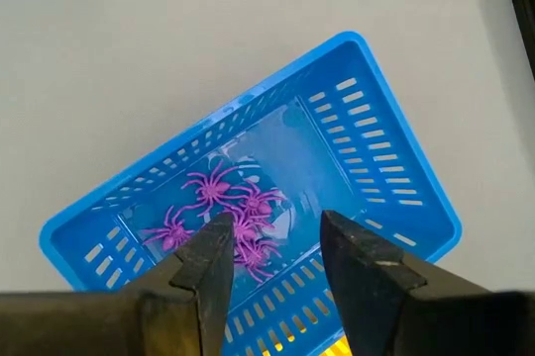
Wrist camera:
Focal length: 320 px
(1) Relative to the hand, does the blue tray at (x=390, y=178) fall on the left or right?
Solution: right
